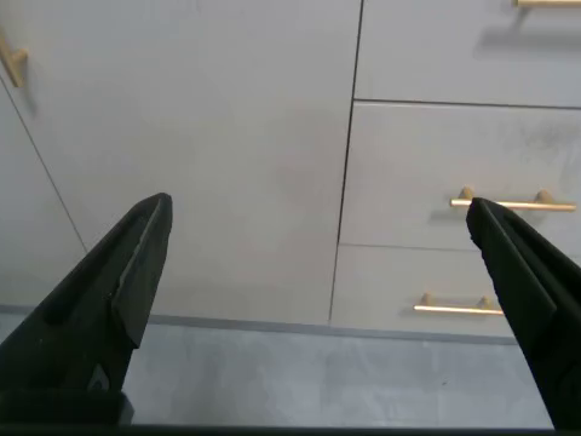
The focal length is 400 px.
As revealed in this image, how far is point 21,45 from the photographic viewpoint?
49.3cm

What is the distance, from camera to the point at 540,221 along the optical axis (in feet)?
1.911

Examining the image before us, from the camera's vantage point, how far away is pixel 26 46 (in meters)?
0.494

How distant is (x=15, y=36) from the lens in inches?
19.17
